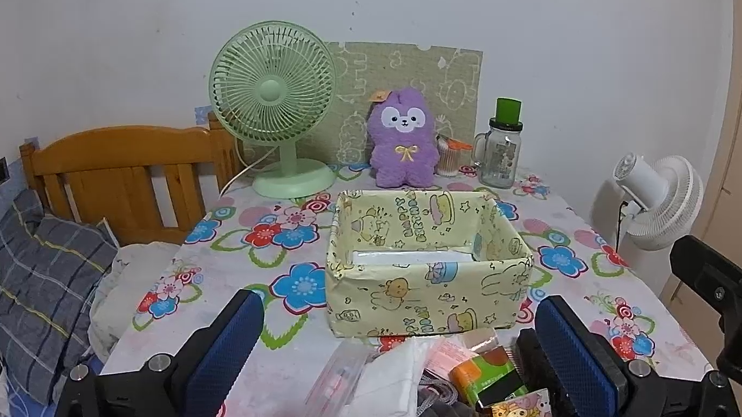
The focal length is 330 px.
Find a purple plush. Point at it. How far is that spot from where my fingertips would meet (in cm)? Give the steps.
Where the fingertips would meet: at (397, 285), depth ≈ 13.1 cm
Purple plush: at (404, 156), depth ≈ 64.9 cm
Forward = object depth - fingertip depth = 64.9 - 13.1 = 51.8 cm
Right of the fingertips ≈ 1.4 cm
Down from the fingertips ≈ -11.8 cm
Total distance = sqrt(forward^2 + right^2 + down^2) = sqrt(51.8^2 + 1.4^2 + (-11.8)^2) = 53.1 cm
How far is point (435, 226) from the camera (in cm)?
43.4
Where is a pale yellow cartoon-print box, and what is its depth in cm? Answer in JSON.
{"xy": [428, 297], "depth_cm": 29.9}
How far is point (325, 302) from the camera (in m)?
0.37
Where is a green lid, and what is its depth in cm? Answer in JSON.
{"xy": [506, 107], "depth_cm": 63.0}
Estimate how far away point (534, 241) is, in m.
0.50
